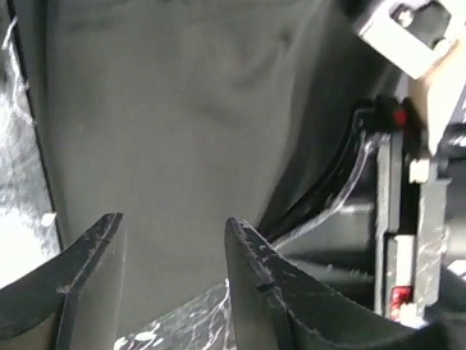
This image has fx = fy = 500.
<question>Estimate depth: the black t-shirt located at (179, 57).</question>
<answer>20.4 centimetres</answer>
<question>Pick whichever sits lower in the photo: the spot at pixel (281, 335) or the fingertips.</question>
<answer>the spot at pixel (281, 335)</answer>
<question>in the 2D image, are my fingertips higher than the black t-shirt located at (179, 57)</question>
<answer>no</answer>
